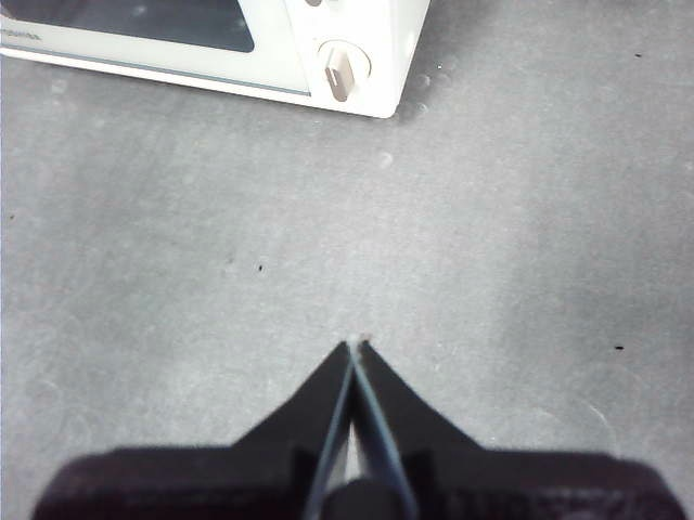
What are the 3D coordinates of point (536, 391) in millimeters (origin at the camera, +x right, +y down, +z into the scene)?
(113, 84, 308)

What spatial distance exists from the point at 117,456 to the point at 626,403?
31.8 cm

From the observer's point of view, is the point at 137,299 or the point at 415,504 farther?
the point at 137,299

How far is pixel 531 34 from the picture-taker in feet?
1.365

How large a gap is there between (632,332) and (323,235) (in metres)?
0.218

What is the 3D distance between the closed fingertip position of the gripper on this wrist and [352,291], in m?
0.213

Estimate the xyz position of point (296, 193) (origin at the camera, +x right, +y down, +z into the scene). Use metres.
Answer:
(-0.046, -0.051, 0.381)

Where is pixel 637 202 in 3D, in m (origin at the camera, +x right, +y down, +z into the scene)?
(0.199, -0.040, 0.348)

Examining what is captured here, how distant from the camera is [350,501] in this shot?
0.084 meters

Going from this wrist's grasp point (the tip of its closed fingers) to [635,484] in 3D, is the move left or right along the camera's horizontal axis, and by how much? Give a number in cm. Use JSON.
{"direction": "right", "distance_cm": 3.1}

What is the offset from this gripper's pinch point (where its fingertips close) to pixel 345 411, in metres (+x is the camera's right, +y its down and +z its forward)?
(-0.002, 0.007, -0.030)

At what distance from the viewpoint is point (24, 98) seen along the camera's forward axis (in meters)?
0.447

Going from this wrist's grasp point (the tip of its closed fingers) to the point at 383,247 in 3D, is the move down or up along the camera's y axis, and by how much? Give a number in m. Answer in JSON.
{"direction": "up", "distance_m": 0.034}

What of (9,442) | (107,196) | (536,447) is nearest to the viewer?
(536,447)

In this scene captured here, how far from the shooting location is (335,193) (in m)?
0.378

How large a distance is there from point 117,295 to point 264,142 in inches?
6.44

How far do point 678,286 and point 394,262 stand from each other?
187 millimetres

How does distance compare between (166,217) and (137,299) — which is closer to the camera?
(137,299)

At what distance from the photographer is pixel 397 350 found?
1.075ft

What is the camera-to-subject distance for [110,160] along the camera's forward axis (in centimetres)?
41.0

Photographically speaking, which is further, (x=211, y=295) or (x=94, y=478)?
(x=211, y=295)

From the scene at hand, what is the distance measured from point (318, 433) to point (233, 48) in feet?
1.071

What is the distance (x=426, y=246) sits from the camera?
35.3cm

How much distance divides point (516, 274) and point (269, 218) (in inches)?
7.32

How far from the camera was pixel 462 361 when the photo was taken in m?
0.320

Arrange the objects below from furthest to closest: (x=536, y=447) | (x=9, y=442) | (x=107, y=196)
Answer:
(x=107, y=196) > (x=9, y=442) > (x=536, y=447)

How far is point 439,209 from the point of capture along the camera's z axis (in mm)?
363
